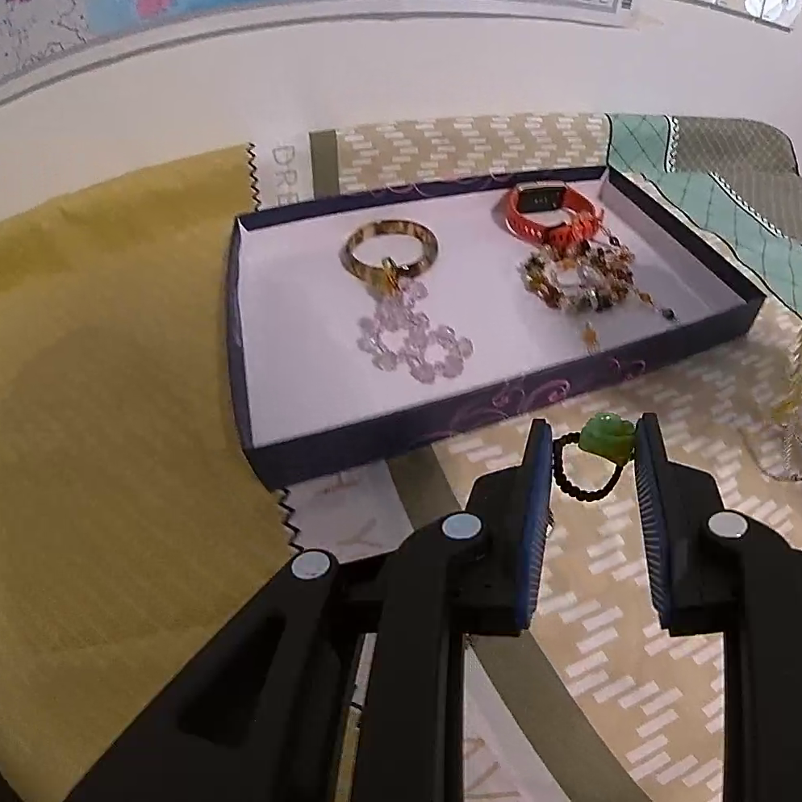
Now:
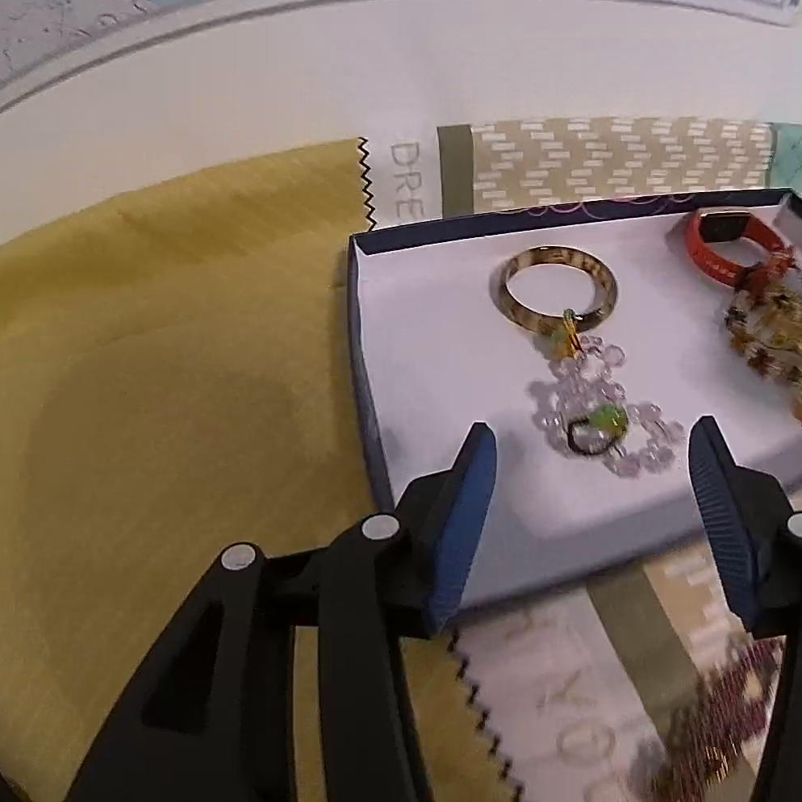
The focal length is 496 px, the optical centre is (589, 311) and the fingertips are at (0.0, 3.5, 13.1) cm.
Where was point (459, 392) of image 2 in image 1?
[306, 329]
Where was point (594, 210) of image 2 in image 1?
[425, 190]
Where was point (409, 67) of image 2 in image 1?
[288, 84]
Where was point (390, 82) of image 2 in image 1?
[273, 97]
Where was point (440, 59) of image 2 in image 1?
[312, 76]
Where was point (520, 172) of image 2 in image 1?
[377, 166]
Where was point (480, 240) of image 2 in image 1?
[333, 217]
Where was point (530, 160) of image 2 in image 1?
[384, 155]
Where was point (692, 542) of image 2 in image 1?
[475, 428]
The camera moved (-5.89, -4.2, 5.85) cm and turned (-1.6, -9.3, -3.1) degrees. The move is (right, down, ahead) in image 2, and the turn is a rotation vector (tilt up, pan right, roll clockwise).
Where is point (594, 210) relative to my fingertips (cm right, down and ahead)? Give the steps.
Same point in image 1: (425, 190)
Lens distortion: too large to triangulate
Depth by eye ≈ 28.3 cm
Right of the camera = (x − centre x) × depth ÷ focal length = (594 − 589) × 28.3 ÷ 496 = 0.3 cm
Down from the camera = (y − centre y) × depth ÷ focal length = (210 − 311) × 28.3 ÷ 496 = -5.8 cm
From the fingertips = (right, down, depth) − fingertips = (0.3, -5.8, 28.3) − (0.0, 3.5, 13.1) = (0.3, -9.3, 15.2) cm
Is that point where the fingertips would close? no
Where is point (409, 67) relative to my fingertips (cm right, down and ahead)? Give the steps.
Same point in image 1: (288, 84)
Lens distortion: too large to triangulate
Depth by eye ≈ 27.5 cm
Right of the camera ≈ -11.5 cm
Down from the camera ≈ -15.6 cm
From the fingertips = (right, down, depth) − fingertips = (-11.5, -15.6, 27.5) − (0.0, 3.5, 13.1) = (-11.5, -19.1, 14.4) cm
Is that point where the fingertips would close? no
